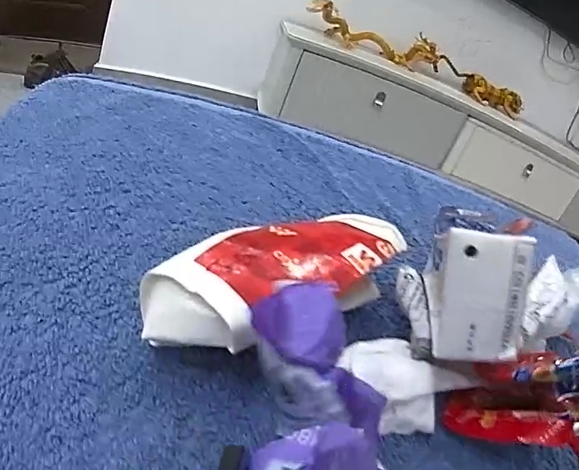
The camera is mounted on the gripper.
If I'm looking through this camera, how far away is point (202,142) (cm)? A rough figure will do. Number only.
39

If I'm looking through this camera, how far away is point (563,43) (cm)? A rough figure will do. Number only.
162

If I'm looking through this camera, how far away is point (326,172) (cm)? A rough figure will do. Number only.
41

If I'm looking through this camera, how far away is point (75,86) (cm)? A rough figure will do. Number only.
41

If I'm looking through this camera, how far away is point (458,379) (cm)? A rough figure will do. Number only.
22

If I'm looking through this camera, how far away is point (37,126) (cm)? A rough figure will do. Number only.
33

